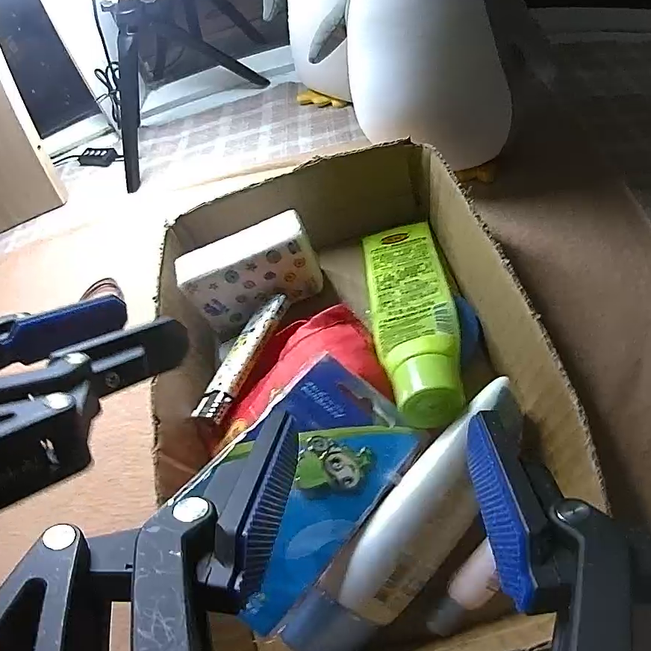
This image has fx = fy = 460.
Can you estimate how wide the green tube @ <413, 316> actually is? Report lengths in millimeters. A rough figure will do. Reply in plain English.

In reality, the green tube @ <413, 316> is 40 millimetres wide.

